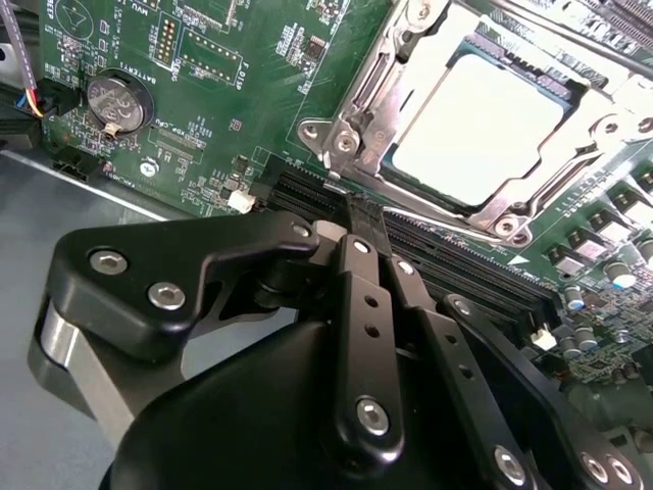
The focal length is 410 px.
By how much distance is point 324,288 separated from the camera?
0.114 meters

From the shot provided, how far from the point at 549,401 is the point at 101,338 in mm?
96

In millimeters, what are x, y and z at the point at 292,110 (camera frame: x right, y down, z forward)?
(-11, -46, 141)

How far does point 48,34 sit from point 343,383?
15.0cm

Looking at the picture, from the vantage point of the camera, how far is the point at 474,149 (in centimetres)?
13.3

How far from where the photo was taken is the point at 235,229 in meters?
0.102

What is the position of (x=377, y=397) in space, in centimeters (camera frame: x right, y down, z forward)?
(0.9, 2.7, 6.9)

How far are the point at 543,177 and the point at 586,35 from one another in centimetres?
4.4

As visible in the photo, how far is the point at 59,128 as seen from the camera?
159mm

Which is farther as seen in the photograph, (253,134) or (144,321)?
(253,134)

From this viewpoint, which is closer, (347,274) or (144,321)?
(144,321)

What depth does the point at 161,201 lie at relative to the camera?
17.7 centimetres

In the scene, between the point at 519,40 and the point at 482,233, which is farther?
the point at 482,233

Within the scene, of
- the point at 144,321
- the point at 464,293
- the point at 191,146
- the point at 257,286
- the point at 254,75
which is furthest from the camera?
the point at 464,293

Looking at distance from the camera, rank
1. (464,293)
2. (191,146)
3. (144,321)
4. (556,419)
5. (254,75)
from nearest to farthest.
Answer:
(144,321)
(556,419)
(254,75)
(191,146)
(464,293)

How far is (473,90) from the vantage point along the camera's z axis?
4.76 inches

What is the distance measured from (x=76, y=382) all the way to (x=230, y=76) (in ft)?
0.342

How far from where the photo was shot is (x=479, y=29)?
11.3cm

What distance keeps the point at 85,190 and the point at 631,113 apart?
0.200 meters

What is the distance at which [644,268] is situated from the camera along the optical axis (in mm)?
166

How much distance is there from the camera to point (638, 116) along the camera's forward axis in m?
0.125

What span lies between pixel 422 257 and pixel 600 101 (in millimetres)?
82

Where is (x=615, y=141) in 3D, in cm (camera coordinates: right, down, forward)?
(9.3, -3.2, 12.7)
